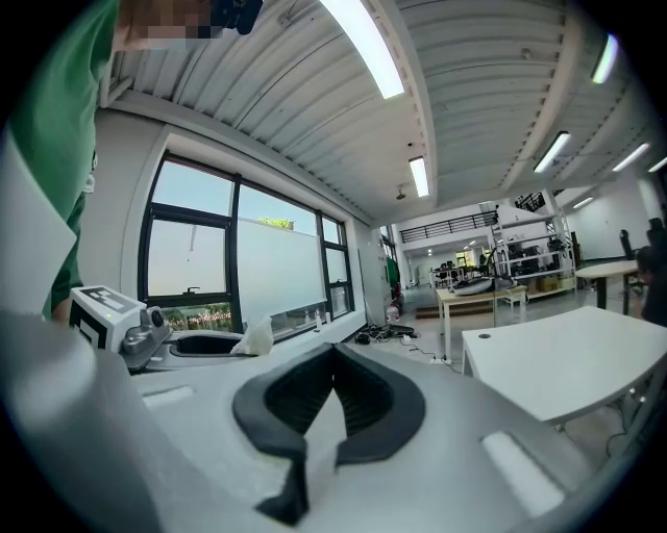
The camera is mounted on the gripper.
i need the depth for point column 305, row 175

around 2.21 m

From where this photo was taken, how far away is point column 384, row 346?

around 2.24 m

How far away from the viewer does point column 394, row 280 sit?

around 4.46 m

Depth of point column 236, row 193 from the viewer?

around 1.61 m

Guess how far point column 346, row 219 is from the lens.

around 3.63 m

